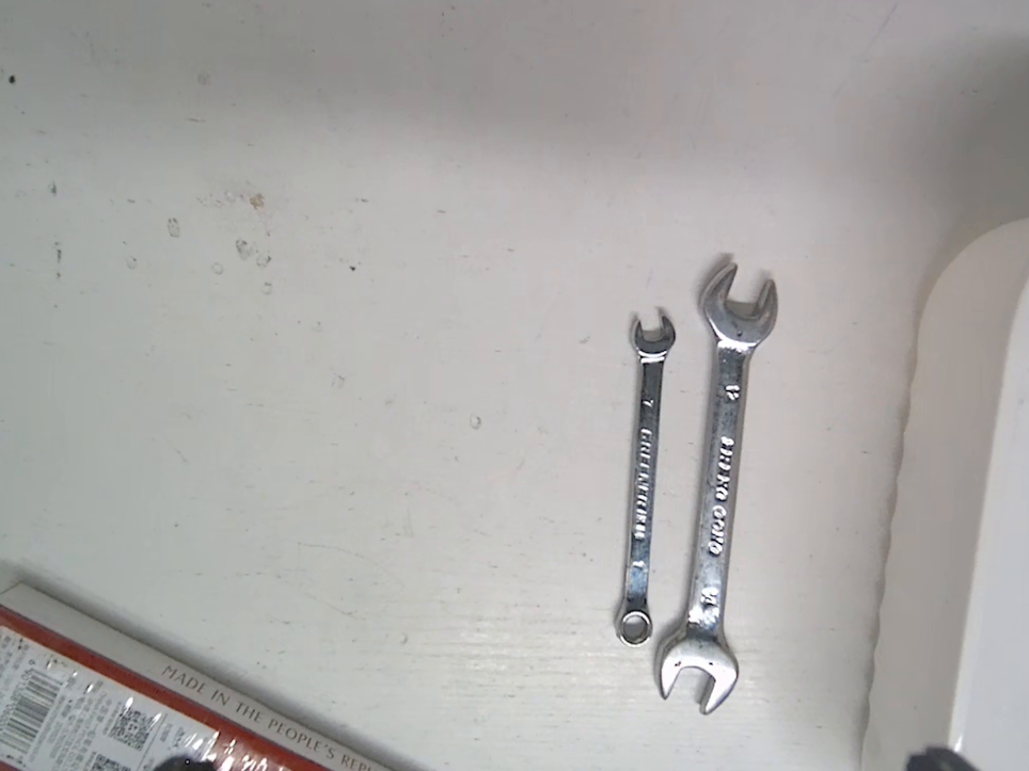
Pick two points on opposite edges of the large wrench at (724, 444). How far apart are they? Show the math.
Real size: about 12.2 cm
Opposite edges: (698, 670), (740, 313)
Size in pixels = sqrt((740 - 698)^2 + (670 - 313)^2) = 359 px
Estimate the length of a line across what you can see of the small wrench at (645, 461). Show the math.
Real size: about 10.5 cm
Opposite edges: (637, 644), (652, 337)
Size in pixels = sqrt((652 - 637)^2 + (644 - 337)^2) = 307 px
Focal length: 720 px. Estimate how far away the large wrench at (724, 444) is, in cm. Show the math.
Distance from the camera = focal length * real size / size in pixels = 720 * 12.2 / 359 = 24.5 cm
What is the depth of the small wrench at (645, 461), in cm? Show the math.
Distance from the camera = focal length * real size / size in pixels = 720 * 10.5 / 307 = 24.6 cm
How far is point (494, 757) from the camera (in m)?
0.26
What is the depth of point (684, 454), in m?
0.26
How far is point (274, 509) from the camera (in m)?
0.24
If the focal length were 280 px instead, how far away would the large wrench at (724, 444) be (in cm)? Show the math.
Distance from the camera = focal length * real size / size in pixels = 280 * 12.2 / 359 = 9.5 cm
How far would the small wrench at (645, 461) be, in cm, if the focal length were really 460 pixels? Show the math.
Distance from the camera = focal length * real size / size in pixels = 460 * 10.5 / 307 = 15.7 cm
